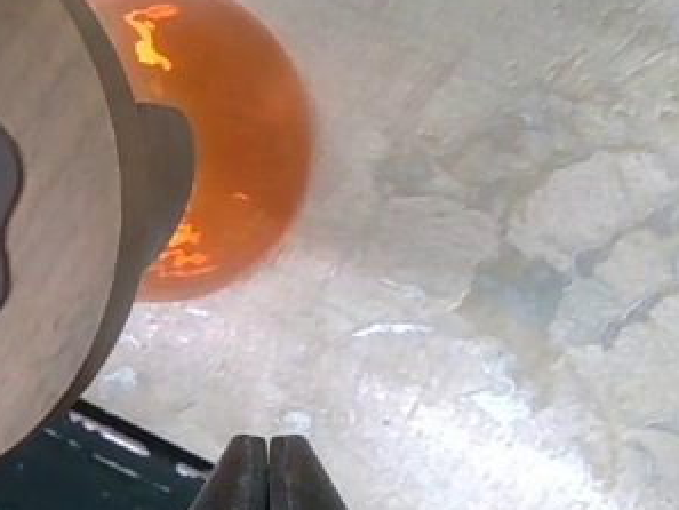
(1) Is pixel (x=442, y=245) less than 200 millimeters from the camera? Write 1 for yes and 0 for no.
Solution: 0
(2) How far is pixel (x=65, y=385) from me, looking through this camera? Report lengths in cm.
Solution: 15.2 centimeters
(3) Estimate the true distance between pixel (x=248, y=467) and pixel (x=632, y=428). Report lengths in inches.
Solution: 7.1 inches
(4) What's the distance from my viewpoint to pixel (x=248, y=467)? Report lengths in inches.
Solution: 4.8 inches
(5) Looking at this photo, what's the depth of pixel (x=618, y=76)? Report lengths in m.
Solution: 0.268 meters
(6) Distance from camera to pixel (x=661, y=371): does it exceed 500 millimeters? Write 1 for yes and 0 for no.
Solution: 0
